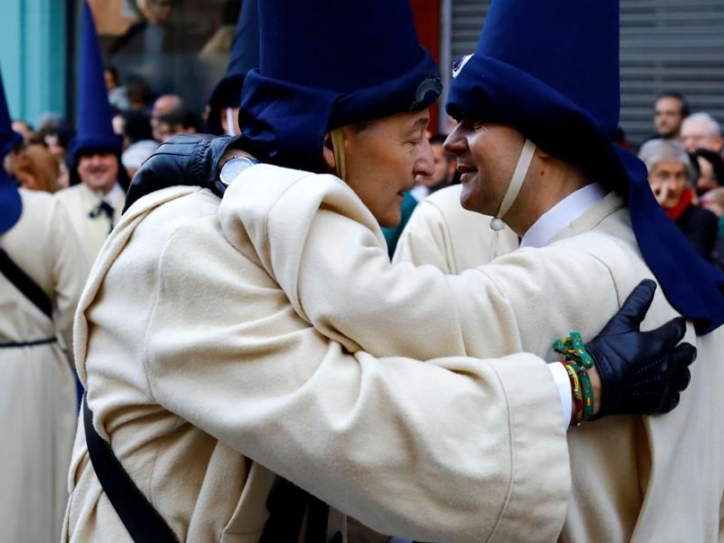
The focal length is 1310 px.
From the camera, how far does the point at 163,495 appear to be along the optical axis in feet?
8.00

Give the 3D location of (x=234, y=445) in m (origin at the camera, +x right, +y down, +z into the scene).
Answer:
(-0.22, 0.30, 2.26)

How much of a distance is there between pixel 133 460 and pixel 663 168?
4.43 metres

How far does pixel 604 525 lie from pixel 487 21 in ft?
3.52

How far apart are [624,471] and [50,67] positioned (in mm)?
11853

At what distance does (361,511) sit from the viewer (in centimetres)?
225

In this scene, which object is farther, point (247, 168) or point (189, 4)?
point (189, 4)

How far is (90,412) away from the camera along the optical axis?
257 centimetres

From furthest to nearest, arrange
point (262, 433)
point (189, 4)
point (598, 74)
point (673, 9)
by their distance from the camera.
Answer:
point (189, 4) > point (673, 9) > point (598, 74) > point (262, 433)

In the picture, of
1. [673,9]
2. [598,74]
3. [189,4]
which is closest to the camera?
[598,74]

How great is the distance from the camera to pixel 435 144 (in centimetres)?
822

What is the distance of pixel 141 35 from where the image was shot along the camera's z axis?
13.2 metres

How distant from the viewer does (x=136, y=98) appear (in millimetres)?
11860

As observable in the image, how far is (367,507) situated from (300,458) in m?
0.14

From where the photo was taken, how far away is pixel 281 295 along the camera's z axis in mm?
2307

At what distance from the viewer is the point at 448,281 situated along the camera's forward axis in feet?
7.78

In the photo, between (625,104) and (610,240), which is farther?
(625,104)

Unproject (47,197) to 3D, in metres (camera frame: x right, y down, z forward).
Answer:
(-1.46, -0.34, 6.18)

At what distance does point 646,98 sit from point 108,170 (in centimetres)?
427

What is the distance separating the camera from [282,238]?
225 centimetres

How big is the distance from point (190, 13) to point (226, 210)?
35.7ft

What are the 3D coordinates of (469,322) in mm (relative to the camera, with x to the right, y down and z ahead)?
(195, 91, 2365)

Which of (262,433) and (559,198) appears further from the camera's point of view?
(559,198)
